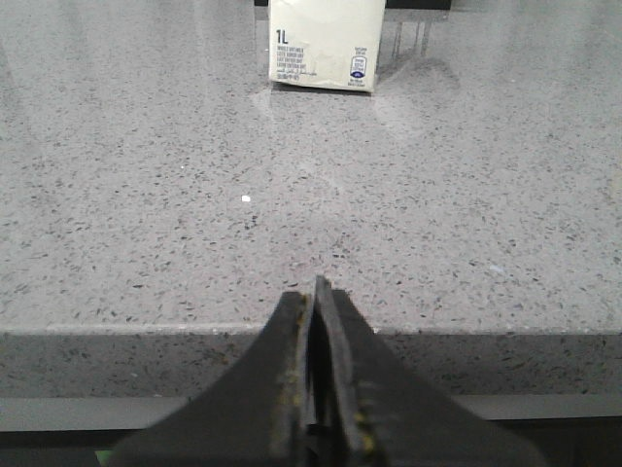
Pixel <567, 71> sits 39.5 centimeters from the camera.
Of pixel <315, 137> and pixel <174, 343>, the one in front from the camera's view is pixel <174, 343>.
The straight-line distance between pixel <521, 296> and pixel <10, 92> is 32.9 centimeters.
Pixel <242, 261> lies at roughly 19.2 centimeters from the camera.
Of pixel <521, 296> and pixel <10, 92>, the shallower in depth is pixel <521, 296>.
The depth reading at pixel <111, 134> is 27.5 centimeters.
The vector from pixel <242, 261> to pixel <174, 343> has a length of 4.2 centimeters.
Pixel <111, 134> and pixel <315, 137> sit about 11.7 centimeters from each other.
